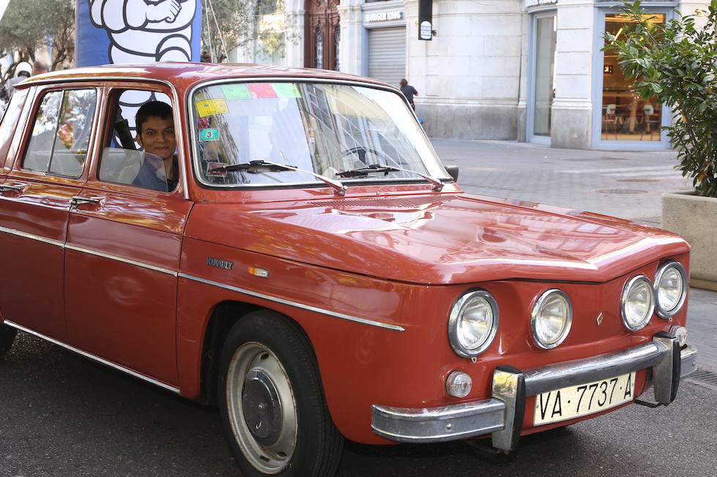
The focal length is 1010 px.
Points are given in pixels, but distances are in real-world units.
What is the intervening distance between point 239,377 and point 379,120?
1.54m

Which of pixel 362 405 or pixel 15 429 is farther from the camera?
pixel 15 429

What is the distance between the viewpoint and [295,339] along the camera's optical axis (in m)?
3.56

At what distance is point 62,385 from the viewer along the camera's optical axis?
521 centimetres

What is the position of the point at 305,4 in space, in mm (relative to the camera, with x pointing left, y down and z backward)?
(1832, -8019, -34494)

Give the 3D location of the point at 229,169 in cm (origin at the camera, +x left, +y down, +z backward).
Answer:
(53, -29, -419)

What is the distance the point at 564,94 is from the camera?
81.1ft

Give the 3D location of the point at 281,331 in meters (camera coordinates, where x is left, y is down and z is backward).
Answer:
(0.27, 0.33, -3.60)

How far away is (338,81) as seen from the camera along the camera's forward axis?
4.79 metres

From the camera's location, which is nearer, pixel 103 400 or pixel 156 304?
pixel 156 304

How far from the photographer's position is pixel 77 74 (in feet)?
16.6

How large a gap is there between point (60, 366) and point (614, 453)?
2.98 metres

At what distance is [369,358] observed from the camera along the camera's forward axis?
130 inches

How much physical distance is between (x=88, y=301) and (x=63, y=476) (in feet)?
2.69

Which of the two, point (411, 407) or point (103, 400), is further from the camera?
point (103, 400)

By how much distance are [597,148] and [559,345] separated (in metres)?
21.6

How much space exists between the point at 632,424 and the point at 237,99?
240cm

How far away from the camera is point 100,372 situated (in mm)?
5481

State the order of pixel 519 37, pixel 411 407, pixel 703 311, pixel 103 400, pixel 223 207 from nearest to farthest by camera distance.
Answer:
pixel 411 407 < pixel 223 207 < pixel 103 400 < pixel 703 311 < pixel 519 37

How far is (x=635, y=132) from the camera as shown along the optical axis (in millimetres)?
24434

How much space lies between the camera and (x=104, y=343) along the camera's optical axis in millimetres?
4443

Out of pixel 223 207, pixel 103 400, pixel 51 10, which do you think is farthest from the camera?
pixel 51 10

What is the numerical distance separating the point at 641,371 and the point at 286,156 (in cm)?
169
